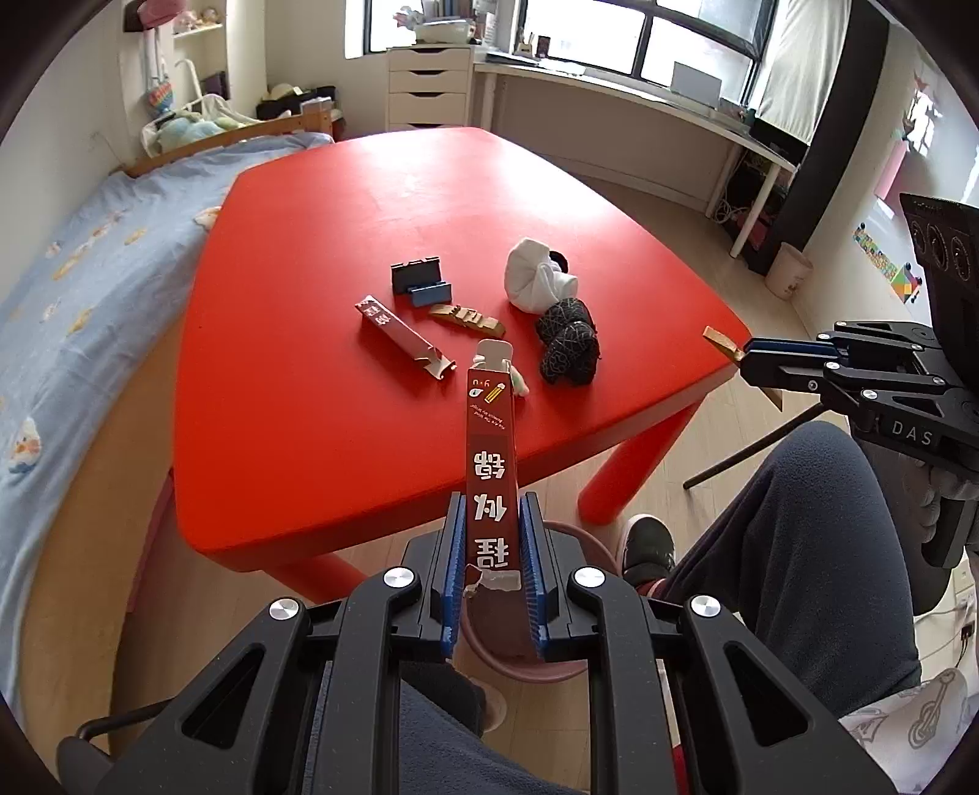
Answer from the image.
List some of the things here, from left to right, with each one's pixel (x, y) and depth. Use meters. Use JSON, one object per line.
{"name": "pink trash bin", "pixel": [494, 625], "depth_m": 0.540}
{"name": "white crumpled cloth", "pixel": [534, 283], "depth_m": 0.265}
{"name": "black sneaker", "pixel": [648, 556], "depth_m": 0.597}

